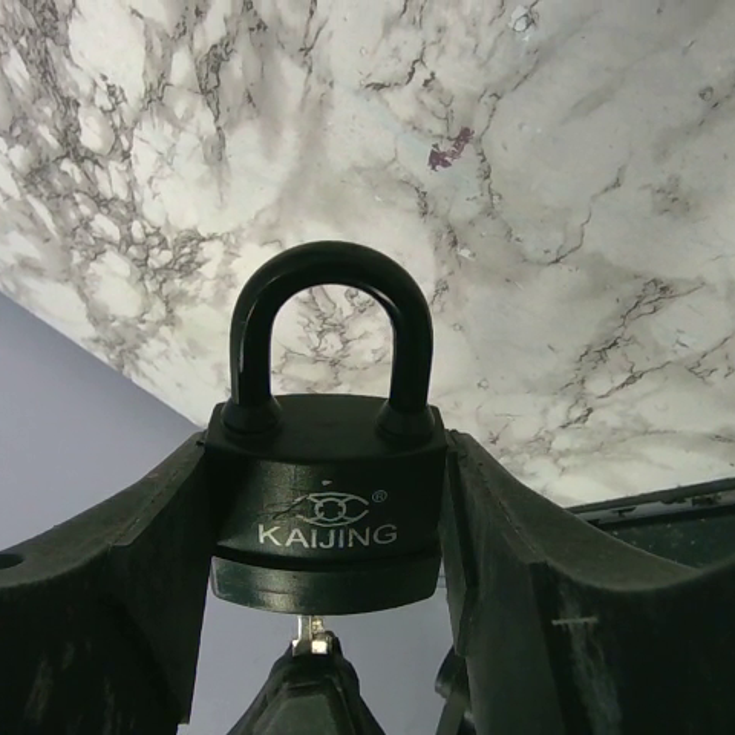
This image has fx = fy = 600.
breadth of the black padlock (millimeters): 54
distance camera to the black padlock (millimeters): 127
